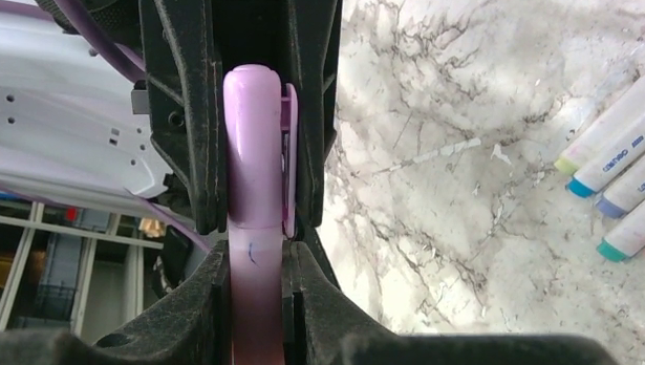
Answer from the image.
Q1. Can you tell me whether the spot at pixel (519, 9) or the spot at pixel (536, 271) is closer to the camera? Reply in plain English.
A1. Of the spot at pixel (536, 271) and the spot at pixel (519, 9), the one nearer the lens is the spot at pixel (536, 271).

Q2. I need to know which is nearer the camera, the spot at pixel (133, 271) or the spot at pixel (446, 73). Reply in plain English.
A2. Comparing the spot at pixel (133, 271) with the spot at pixel (446, 73), the nearer to the camera is the spot at pixel (446, 73).

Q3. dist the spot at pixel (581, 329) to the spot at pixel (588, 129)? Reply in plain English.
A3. The distance separating the spot at pixel (581, 329) and the spot at pixel (588, 129) is roughly 9.4 cm.

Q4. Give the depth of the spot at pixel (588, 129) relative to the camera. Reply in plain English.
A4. The camera sees the spot at pixel (588, 129) at a depth of 22.5 cm.

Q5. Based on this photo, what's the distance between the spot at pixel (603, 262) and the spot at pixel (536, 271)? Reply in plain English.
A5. The real-world distance between the spot at pixel (603, 262) and the spot at pixel (536, 271) is approximately 3.4 cm.

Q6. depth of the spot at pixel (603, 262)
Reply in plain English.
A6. The depth of the spot at pixel (603, 262) is 21.8 cm.

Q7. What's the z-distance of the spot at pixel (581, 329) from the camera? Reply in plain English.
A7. Measured from the camera, the spot at pixel (581, 329) is 21.9 cm away.

